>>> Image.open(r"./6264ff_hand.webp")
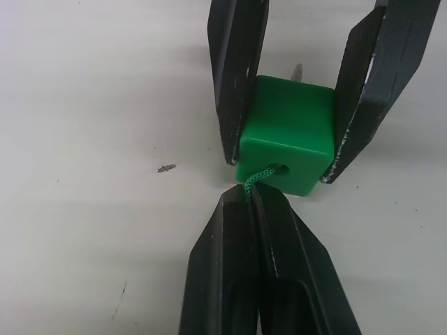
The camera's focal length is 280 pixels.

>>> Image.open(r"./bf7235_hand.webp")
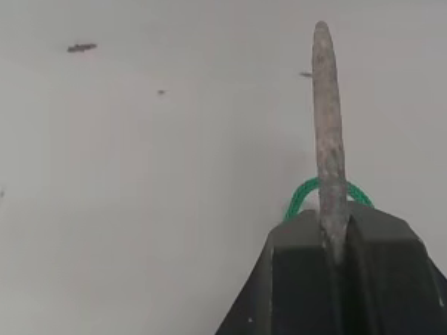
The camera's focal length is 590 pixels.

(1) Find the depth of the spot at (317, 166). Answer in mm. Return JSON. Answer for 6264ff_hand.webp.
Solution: {"value_mm": 80}
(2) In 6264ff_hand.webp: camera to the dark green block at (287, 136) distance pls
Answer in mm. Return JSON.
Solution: {"value_mm": 77}
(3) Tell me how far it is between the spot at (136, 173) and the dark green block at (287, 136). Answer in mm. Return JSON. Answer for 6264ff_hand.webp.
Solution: {"value_mm": 64}
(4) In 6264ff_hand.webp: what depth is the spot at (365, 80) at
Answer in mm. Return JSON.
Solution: {"value_mm": 67}
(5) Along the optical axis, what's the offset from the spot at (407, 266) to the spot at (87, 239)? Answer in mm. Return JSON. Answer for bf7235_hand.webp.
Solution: {"value_mm": 58}
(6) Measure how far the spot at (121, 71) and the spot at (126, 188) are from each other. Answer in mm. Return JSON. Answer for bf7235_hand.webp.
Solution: {"value_mm": 34}
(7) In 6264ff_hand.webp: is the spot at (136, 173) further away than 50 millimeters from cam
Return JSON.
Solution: {"value": true}
